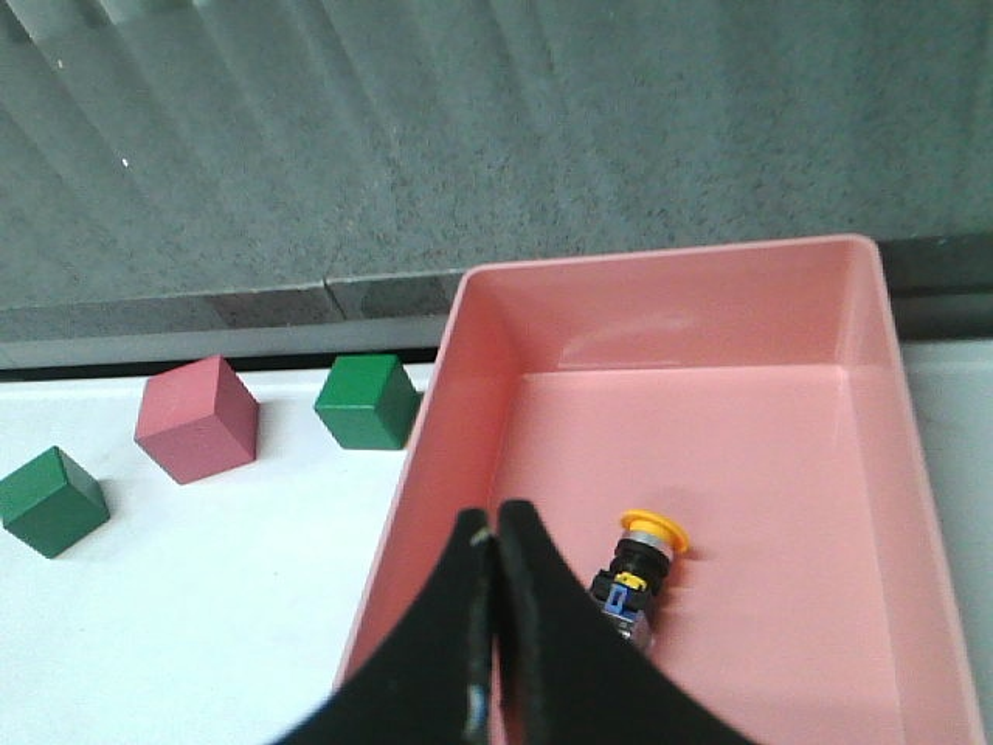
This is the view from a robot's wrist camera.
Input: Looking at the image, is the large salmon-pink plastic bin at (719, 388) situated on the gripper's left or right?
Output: Right
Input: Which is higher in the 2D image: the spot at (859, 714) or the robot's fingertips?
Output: The robot's fingertips
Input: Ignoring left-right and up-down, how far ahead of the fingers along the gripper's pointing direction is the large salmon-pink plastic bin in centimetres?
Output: Approx. 35.8 centimetres
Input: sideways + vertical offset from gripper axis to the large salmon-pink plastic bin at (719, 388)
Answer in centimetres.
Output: Right: 14.1 centimetres, then down: 12.3 centimetres
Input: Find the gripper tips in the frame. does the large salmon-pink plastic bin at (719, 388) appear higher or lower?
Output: Higher
